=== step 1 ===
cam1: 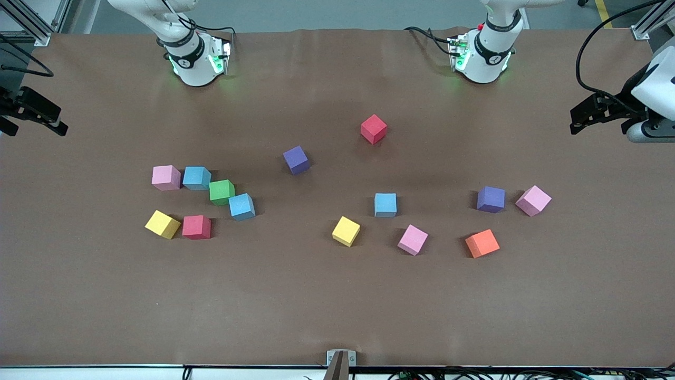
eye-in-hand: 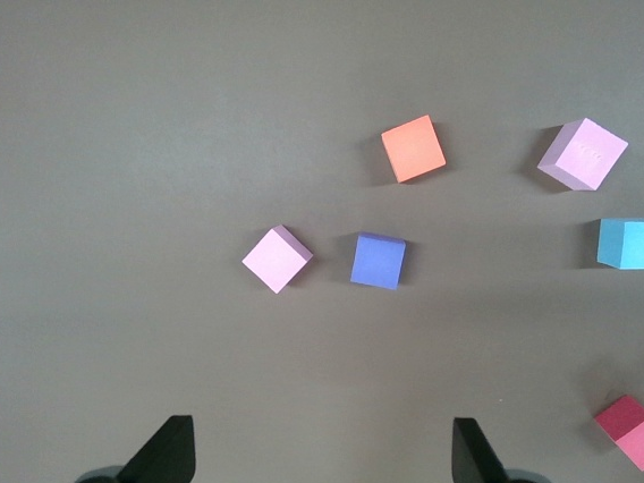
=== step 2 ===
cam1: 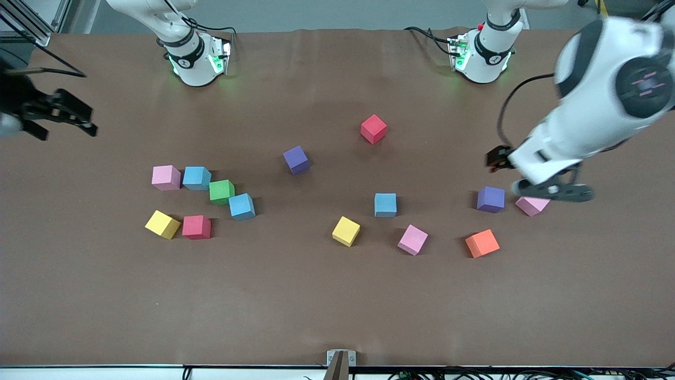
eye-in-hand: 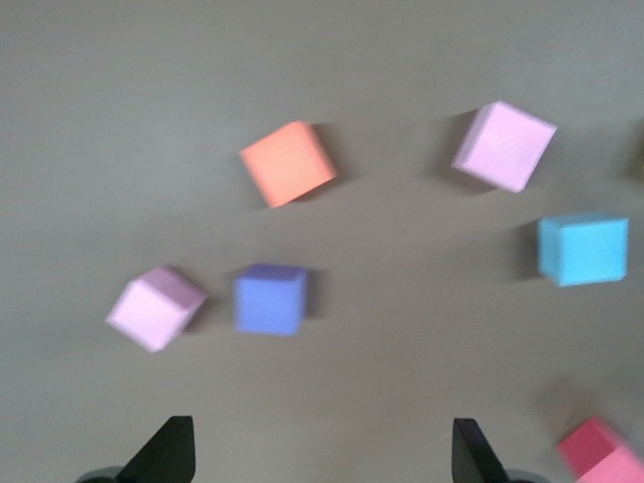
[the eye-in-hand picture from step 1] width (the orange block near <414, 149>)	6.4 centimeters
